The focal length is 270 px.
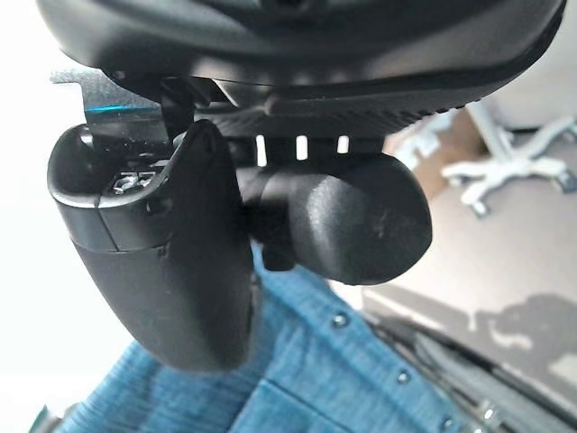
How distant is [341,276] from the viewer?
0.090 m

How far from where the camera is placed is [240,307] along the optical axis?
0.087m

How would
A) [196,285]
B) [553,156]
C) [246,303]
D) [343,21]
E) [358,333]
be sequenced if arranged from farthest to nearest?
[553,156] → [358,333] → [246,303] → [196,285] → [343,21]

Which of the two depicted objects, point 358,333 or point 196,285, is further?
point 358,333

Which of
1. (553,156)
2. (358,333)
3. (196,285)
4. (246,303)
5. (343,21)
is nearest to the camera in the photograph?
(343,21)

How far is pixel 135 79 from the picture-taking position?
0.182 feet

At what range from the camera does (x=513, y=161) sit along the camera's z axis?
0.900m

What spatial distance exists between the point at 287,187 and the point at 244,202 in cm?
1.8

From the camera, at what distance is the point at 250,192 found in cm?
10.0

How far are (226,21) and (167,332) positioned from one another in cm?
7.1

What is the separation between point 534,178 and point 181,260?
1150mm

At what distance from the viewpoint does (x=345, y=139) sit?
86 mm

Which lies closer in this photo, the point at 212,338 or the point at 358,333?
the point at 212,338

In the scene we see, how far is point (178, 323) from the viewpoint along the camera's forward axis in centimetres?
7.1

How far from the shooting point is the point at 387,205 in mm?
81

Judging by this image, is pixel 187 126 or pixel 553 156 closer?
pixel 187 126

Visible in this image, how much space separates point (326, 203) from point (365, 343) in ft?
0.572

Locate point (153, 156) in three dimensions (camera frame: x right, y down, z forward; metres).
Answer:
(-0.029, -0.015, 0.060)

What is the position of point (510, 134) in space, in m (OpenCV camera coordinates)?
(0.734, -0.293, 0.917)

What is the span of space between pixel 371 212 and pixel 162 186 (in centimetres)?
5.6

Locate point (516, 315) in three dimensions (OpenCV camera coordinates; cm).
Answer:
(62.6, 25.2, 76.1)

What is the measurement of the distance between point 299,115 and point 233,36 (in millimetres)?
27

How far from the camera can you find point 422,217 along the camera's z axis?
0.088 meters
